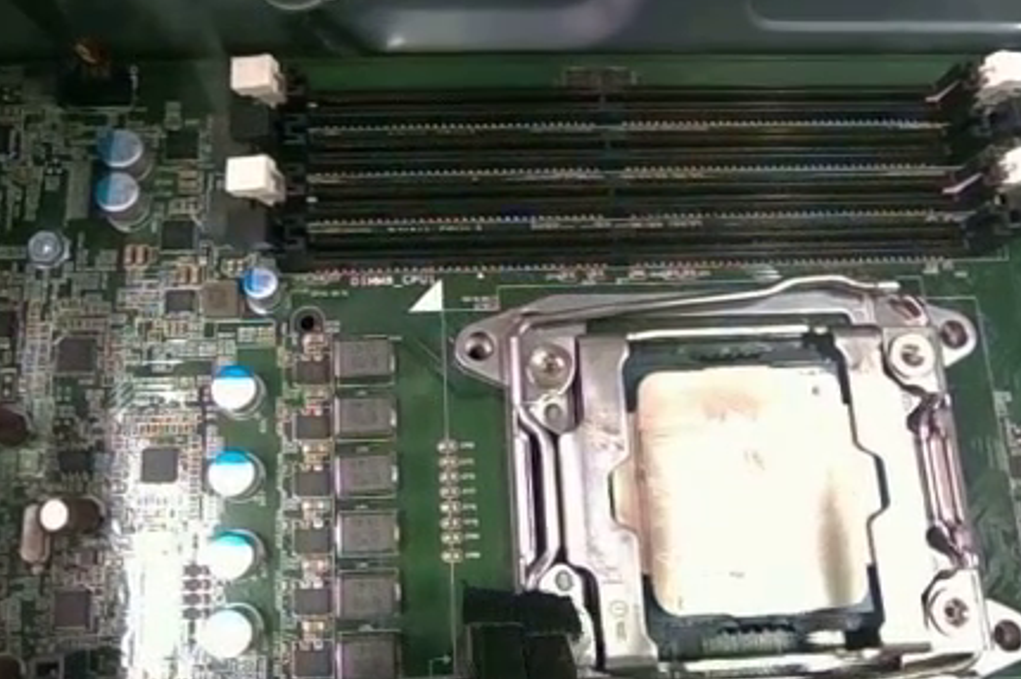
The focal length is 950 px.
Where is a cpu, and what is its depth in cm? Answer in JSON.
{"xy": [749, 487], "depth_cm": 17.0}
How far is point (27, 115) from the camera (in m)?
0.191
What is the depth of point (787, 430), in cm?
17.3
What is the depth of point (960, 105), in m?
0.193
